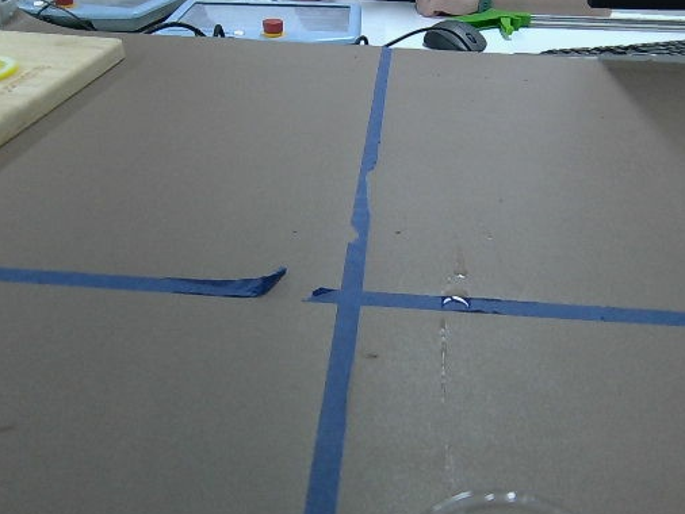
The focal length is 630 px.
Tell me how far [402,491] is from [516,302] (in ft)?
0.38

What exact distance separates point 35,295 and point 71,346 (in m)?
0.04

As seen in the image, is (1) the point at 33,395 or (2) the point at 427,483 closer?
(2) the point at 427,483

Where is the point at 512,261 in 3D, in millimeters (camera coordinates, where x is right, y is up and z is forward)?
(86, -2, 313)

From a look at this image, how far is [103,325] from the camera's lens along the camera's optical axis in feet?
0.88

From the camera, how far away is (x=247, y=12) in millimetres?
1004

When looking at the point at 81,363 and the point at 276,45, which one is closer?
the point at 81,363

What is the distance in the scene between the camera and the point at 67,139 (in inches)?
16.50

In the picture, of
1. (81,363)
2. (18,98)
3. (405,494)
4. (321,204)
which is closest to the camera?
(405,494)

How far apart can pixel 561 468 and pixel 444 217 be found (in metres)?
0.17

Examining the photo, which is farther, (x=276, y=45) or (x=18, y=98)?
(x=276, y=45)

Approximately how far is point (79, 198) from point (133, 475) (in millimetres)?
199

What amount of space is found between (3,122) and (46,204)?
0.10 meters

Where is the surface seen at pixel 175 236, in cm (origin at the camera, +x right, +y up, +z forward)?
(-8.6, 1.1, 32.6)

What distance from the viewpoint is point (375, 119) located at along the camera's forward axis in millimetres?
462

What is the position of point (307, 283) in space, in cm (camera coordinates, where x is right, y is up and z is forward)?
(-1.6, -1.2, 29.5)

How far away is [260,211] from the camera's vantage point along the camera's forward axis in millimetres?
349

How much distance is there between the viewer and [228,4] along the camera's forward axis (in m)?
1.04

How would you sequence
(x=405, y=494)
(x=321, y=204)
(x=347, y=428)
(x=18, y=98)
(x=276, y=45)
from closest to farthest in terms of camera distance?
(x=405, y=494), (x=347, y=428), (x=321, y=204), (x=18, y=98), (x=276, y=45)

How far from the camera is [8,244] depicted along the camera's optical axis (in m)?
0.32

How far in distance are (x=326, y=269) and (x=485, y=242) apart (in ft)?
0.28

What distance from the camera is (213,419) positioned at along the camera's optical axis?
0.746ft

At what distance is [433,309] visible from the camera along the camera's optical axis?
0.921ft
